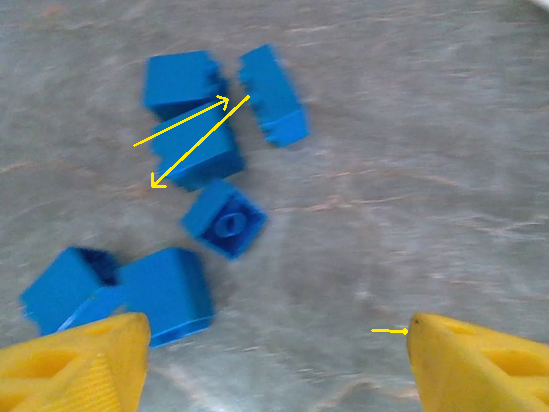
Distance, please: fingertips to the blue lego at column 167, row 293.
The straight-line distance between the gripper tips and the blue lego at column 167, row 293 is 8.7 cm.
